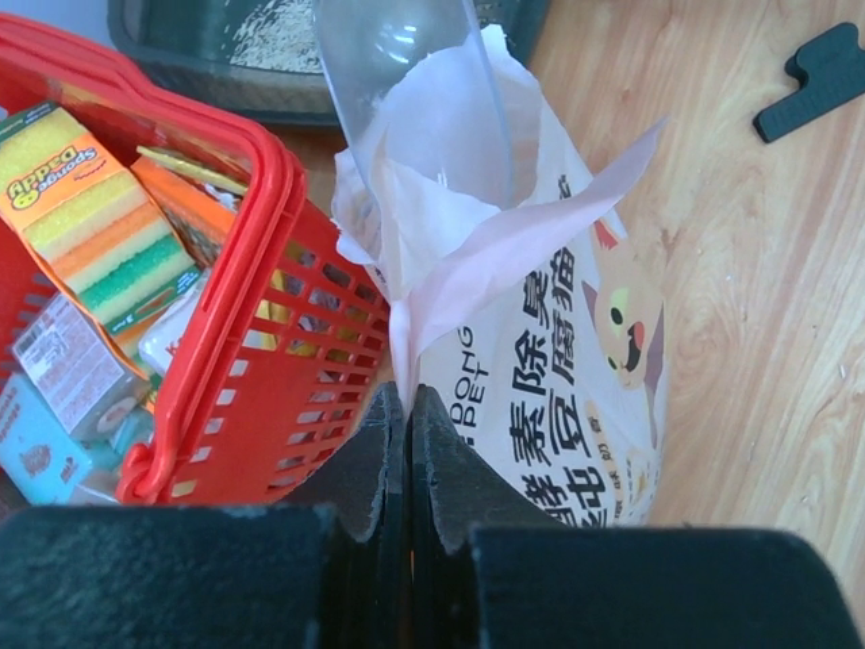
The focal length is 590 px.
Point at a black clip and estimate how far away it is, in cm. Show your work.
Location: (839, 70)
Edge pixels: (820, 36), (853, 98)
Size in pixels = sqrt((853 - 820)^2 + (98 - 36)^2) = 70 px
Actual size: about 4.3 cm
Distance from the camera = focal length * actual size / size in pixels = 590 * 4.3 / 70 = 36.2 cm
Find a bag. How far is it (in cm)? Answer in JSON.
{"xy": [525, 321], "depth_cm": 21.0}
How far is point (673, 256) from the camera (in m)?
0.393
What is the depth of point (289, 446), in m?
0.366
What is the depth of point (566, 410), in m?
0.229
